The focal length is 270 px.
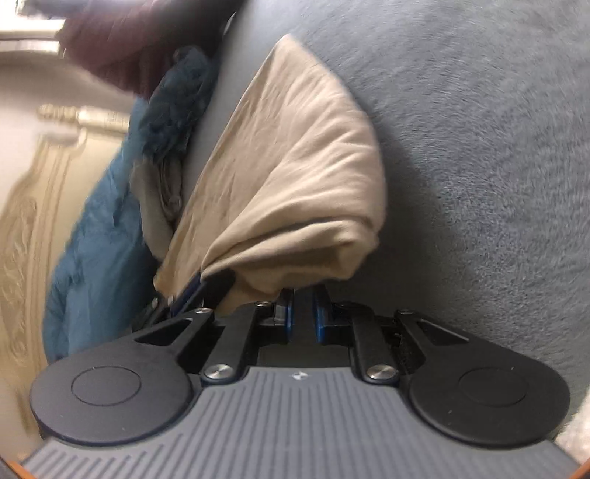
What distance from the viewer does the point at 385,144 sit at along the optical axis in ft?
0.514

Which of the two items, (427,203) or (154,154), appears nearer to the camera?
(427,203)

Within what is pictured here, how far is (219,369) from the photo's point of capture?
2.35 inches

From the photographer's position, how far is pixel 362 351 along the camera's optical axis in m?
0.068

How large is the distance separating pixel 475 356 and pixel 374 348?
29 millimetres

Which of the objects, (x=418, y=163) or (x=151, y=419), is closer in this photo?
(x=151, y=419)

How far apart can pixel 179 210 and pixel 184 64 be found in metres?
0.345

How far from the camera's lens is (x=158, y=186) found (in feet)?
1.698

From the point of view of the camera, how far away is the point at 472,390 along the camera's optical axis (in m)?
0.046

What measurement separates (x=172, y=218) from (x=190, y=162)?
12.4 cm

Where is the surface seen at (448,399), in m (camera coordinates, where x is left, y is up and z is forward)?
(-0.032, -0.035, 0.045)

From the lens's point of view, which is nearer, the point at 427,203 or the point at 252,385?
the point at 252,385

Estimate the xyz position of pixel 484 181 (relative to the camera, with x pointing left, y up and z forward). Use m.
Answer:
(-0.088, 0.027, 0.107)

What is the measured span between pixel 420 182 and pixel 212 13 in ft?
2.175

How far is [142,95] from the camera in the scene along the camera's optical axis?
653mm

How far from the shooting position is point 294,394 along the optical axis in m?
0.052

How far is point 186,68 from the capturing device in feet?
1.622
